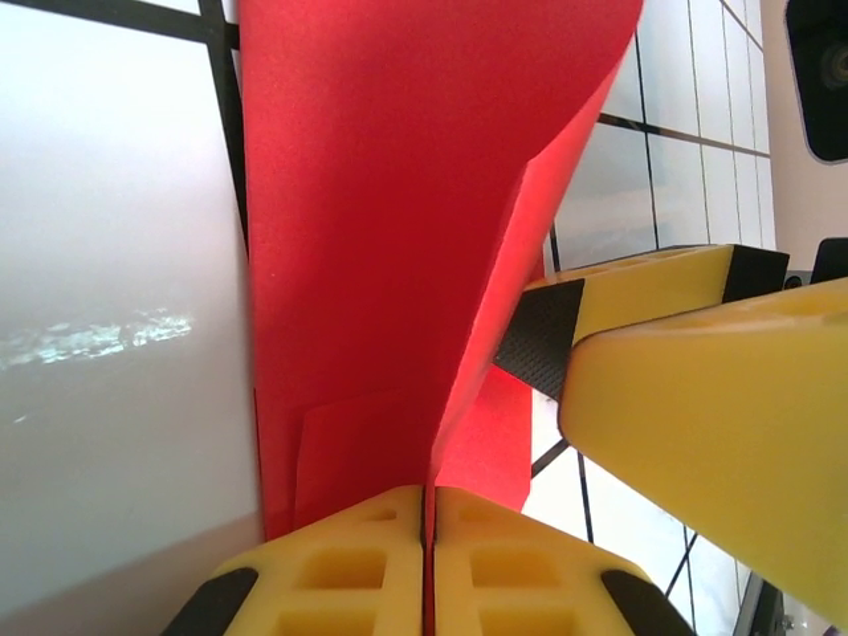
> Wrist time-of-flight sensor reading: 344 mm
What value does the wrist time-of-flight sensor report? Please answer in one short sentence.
The wrist time-of-flight sensor reports 344 mm.
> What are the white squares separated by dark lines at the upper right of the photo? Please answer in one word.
Tiles
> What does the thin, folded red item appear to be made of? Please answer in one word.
Paper
> How far forward along the tool axis does the red paper @ (x=384, y=199) sit relative to the gripper's fingertips?
~2.3 cm
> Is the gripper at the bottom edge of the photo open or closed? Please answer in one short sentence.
The gripper is closed on the material between its fingers.
> What planar nudge makes the fingers point straight at the red paper @ (x=384, y=199)?
0.8 cm left / 5.1 cm up
